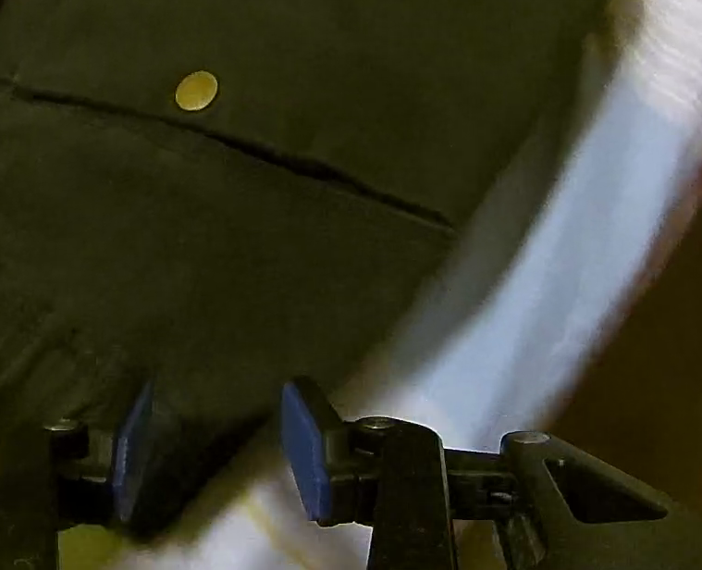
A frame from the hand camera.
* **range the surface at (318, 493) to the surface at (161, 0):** 20 cm
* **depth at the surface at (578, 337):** 25 cm
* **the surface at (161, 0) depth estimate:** 23 cm
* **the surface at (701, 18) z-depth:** 27 cm
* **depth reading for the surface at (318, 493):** 10 cm
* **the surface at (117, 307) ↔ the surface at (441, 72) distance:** 13 cm
